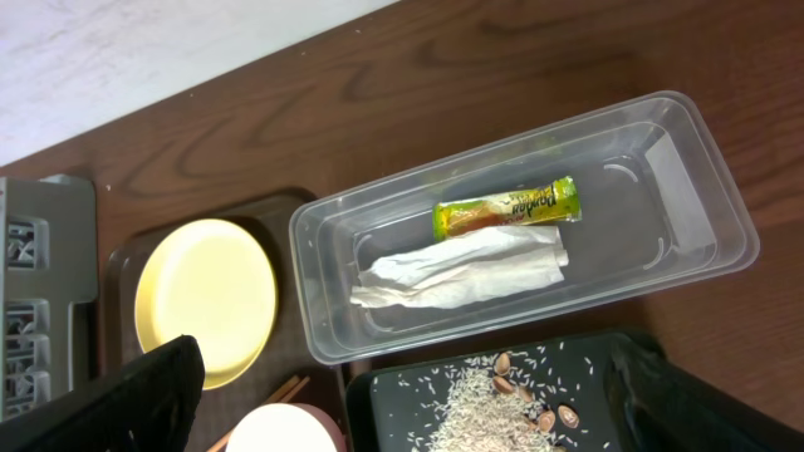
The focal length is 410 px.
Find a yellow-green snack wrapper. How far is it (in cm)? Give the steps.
Pixel: (548, 202)
Edge pixels: (433, 218), (576, 197)
Size in the image = sqrt((576 - 433)^2 + (218 - 197)^2) = 145 px
Actual size ≈ 12.8 cm
Distance from the camera = focal length * actual size / size in the image = 410 * 12.8 / 145 = 36.2 cm
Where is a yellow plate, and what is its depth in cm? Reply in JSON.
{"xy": [207, 284], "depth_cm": 47.2}
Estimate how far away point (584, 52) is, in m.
0.402
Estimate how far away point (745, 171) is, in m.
0.347
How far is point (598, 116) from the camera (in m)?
0.326
